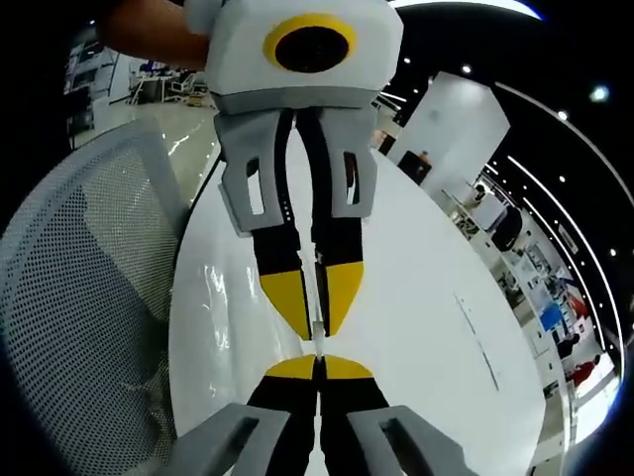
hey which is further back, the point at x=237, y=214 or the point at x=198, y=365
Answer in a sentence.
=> Between the point at x=237, y=214 and the point at x=198, y=365, the more distant from the lens is the point at x=198, y=365.
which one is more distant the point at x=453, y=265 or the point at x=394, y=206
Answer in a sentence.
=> Between the point at x=453, y=265 and the point at x=394, y=206, the one lying at greater depth is the point at x=394, y=206.
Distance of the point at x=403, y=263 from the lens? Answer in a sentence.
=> The point at x=403, y=263 appears at a camera distance of 0.436 meters.
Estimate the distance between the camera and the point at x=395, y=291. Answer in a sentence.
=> The distance from the camera to the point at x=395, y=291 is 0.356 meters.
